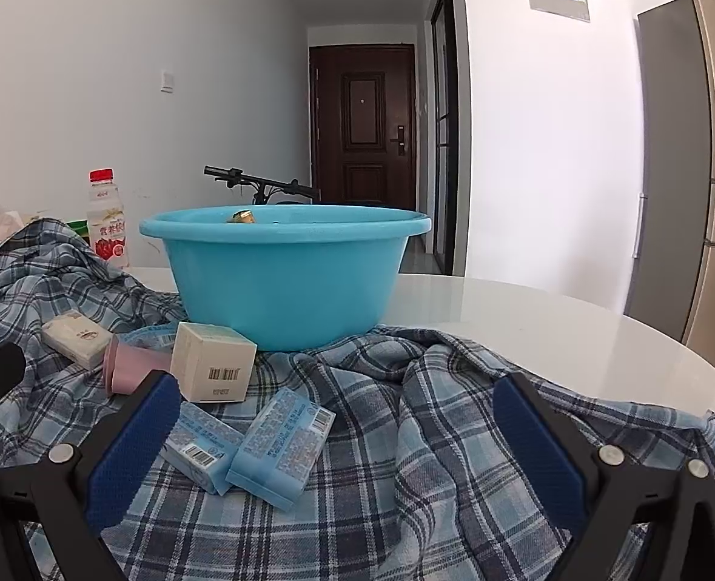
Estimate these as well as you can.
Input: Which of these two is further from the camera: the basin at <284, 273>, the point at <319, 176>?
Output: the point at <319, 176>
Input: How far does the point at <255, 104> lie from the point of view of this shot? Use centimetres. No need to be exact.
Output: around 226 centimetres
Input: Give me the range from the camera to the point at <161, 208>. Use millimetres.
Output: around 1333 millimetres
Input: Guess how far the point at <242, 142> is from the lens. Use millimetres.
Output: around 2121 millimetres
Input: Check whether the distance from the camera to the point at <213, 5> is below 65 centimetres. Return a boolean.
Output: false
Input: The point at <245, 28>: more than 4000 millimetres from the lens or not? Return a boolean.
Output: false
